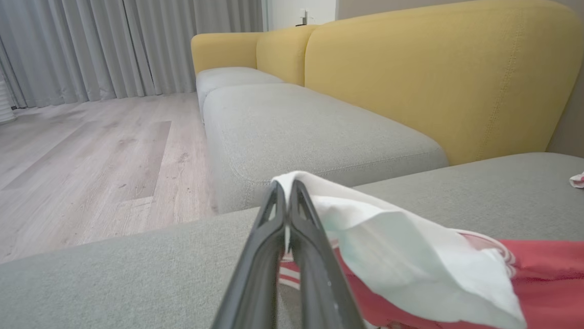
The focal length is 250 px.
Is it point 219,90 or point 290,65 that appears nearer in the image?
point 219,90

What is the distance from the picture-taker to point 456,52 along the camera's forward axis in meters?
0.620

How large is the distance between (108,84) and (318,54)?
2840 millimetres

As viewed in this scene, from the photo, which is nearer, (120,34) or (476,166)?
(476,166)

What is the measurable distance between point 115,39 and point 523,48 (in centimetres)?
353.8

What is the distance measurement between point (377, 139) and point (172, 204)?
2.639 feet

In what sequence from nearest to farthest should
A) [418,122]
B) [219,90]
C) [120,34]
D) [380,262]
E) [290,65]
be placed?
1. [380,262]
2. [418,122]
3. [219,90]
4. [290,65]
5. [120,34]

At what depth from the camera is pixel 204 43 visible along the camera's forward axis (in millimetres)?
2356

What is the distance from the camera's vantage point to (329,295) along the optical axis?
0.058m

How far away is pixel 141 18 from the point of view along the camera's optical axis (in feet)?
9.033

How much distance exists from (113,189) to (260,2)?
9.852 ft

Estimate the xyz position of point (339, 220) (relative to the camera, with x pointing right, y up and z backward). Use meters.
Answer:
(0.018, -0.022, -0.098)

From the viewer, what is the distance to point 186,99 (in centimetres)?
280.8

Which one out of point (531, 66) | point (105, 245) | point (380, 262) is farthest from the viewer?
point (531, 66)

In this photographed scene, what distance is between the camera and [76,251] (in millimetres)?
278

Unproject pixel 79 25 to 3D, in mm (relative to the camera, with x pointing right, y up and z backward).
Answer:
(-2306, 1512, -2578)

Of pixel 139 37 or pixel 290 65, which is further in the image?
pixel 139 37

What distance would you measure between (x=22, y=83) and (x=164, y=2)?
181.0 cm

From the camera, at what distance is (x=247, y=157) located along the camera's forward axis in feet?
1.788

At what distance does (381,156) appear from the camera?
55.8 centimetres

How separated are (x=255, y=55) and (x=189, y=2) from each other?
1.218m

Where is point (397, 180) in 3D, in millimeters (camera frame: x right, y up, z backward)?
(173, -27, -410)

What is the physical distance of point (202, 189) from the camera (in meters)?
1.073
